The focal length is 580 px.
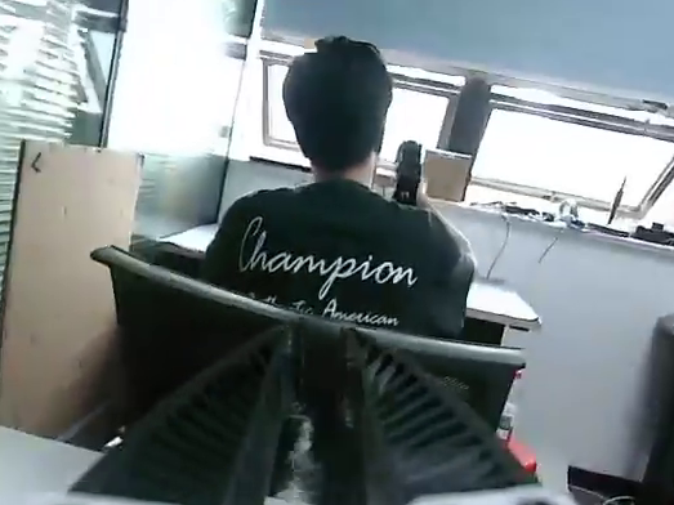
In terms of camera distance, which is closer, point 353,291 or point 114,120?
point 353,291

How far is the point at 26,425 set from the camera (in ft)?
3.819

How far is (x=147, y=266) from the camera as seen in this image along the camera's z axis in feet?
1.927

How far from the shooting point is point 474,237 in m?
2.084

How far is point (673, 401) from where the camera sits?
2061mm

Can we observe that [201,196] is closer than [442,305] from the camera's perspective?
No

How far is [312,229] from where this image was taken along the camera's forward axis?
881 millimetres

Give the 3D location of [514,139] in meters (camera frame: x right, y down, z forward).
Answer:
(0.649, -0.412, 2.106)

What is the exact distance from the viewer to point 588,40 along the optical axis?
1.883 m

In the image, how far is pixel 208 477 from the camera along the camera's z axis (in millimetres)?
90

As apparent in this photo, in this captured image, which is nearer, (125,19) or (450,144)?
(125,19)

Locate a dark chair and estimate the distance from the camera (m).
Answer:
[182,309], 0.578 m

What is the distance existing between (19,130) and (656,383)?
210.0 cm

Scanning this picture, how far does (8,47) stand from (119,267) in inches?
24.81

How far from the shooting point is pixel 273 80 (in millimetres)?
2068

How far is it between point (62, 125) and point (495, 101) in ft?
4.824

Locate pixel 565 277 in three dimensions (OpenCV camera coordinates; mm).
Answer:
(814, 90, 2062)

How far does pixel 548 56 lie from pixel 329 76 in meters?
1.294
